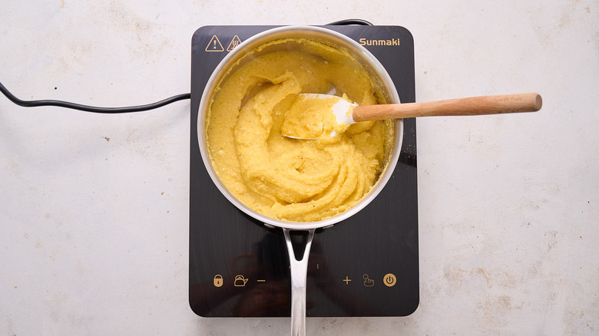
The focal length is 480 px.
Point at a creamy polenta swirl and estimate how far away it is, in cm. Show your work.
Location: (287, 159)
Endpoints: (235, 70), (355, 203)
Span in pixels = sqrt((355 - 235)**2 + (203 - 70)**2) = 179 px
Physical span ~ 21.5 cm
Distance from the camera = focal length * physical span / span in pixels = 480 * 21.5 / 179 = 57.7 cm
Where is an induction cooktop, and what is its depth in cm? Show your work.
Location: (336, 251)
Endpoints: (288, 315), (329, 25)
Span in pixels = sqrt((329 - 288)**2 + (315 - 25)**2) = 293 px
Physical span ~ 36.1 cm
Distance from the camera = focal length * physical span / span in pixels = 480 * 36.1 / 293 = 59.1 cm
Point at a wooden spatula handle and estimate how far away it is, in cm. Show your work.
Location: (451, 107)
Endpoints: (353, 113), (541, 101)
Span in pixels = sqrt((541 - 353)**2 + (113 - 101)**2) = 188 px
Physical span ~ 18.1 cm
Distance from the camera = focal length * physical span / span in pixels = 480 * 18.1 / 188 = 46.2 cm
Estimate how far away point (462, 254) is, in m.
0.644
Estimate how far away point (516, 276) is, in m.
0.646
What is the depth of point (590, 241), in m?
0.652
